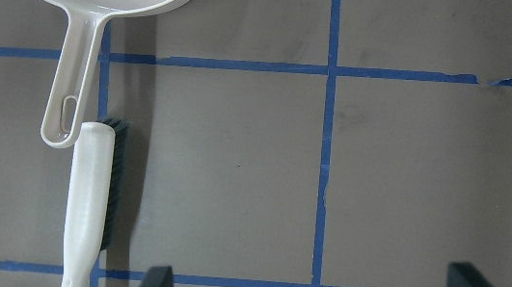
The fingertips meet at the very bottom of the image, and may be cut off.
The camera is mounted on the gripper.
how far left right up down to get on the handle located at (x=70, y=91)
Roughly is fine. Answer: Go 20 centimeters left and 5 centimeters up.
Along the viewing direction, how far away is the handle located at (x=70, y=91)? Roughly is fine. Answer: 41 centimeters.
